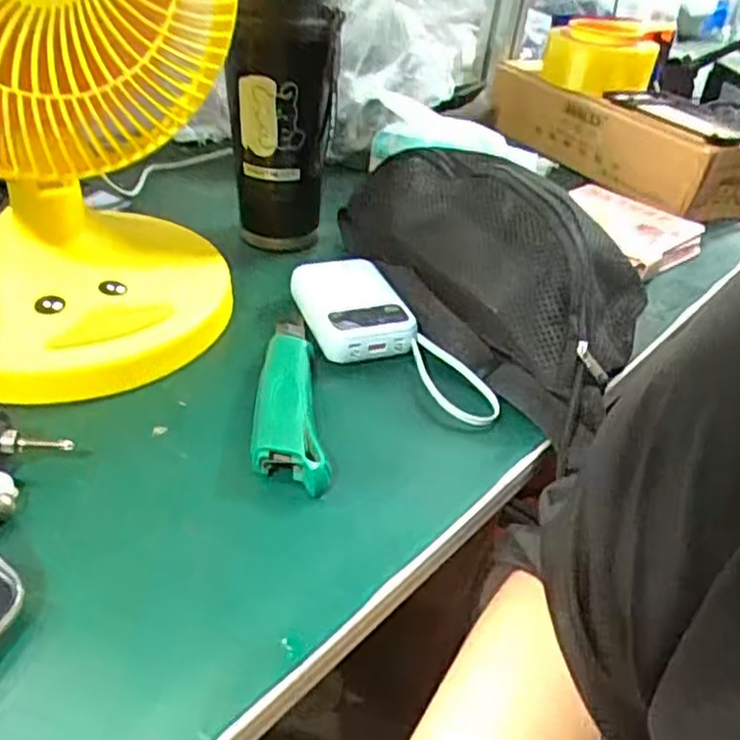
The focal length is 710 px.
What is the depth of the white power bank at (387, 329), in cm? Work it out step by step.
Opposite edges: (322, 262), (479, 427)
Real size: about 15.0 cm
Apparent size = sqrt((479 - 322)^2 + (427 - 262)^2) = 228 px
Depth = focal length * real size / apparent size = 710 * 15.0 / 228 = 46.7 cm
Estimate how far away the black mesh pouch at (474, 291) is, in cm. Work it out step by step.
Opposite edges: (373, 172), (604, 416)
Real size: about 23.5 cm
Apparent size = sqrt((604 - 373)^2 + (416 - 172)^2) = 336 px
Depth = focal length * real size / apparent size = 710 * 23.5 / 336 = 49.7 cm
